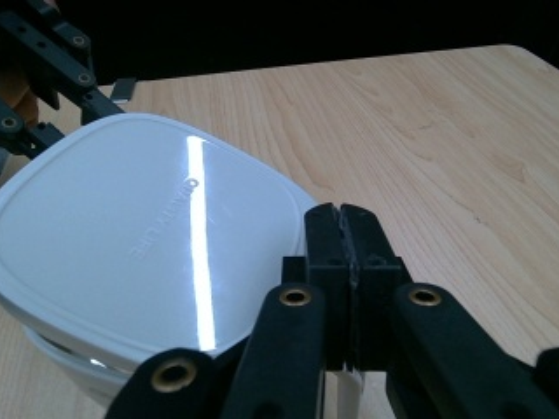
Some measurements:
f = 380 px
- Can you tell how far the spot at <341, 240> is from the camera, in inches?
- The camera is 3.6 inches from the spot at <341, 240>.
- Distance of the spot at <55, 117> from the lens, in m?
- About 0.379 metres from the camera.
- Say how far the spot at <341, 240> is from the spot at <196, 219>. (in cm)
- Close to 4.7 centimetres.
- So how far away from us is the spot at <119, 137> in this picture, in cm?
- The spot at <119, 137> sits about 13.6 centimetres away.
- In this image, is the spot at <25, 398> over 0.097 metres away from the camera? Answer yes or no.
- yes
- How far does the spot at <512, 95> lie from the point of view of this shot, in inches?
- Approximately 15.6 inches.
